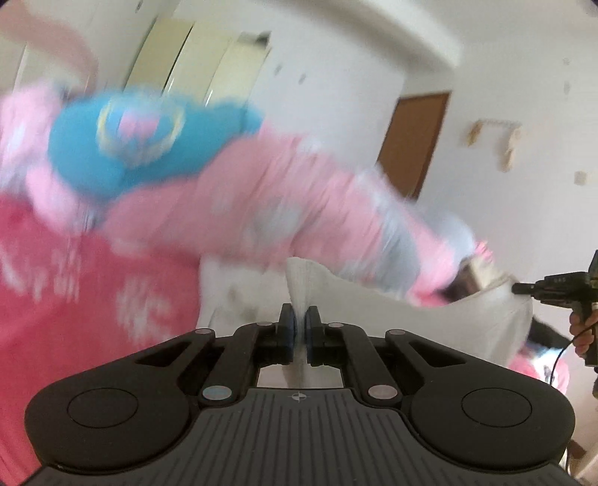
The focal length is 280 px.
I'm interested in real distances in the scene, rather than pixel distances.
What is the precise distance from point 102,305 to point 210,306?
0.453 ft

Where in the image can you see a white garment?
(411, 310)

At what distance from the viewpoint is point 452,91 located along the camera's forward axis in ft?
6.865

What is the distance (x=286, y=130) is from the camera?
2.623m

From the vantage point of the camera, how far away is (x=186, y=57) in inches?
67.87

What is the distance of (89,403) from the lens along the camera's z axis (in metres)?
0.045

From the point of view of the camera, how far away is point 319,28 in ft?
7.561

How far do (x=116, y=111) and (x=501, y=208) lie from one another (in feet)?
6.744

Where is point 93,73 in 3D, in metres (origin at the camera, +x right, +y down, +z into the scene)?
(-1.109, -0.912, 0.977)

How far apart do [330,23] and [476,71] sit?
1587 millimetres

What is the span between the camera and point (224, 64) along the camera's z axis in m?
1.864

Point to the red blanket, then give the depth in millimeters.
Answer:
[75, 299], 232 millimeters

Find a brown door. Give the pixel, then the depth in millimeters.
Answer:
[415, 138], 2475 millimeters

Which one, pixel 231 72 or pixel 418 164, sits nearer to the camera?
pixel 231 72

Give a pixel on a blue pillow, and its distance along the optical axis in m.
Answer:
(131, 150), 0.337 m

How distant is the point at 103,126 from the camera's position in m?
0.299

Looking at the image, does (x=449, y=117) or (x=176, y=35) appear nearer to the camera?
(x=176, y=35)

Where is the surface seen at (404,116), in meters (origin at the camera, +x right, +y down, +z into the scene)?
(1.138, -1.381, 2.674)

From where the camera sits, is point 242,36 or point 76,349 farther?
point 242,36

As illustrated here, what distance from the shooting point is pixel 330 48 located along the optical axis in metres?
2.427

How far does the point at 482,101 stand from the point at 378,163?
1426 millimetres
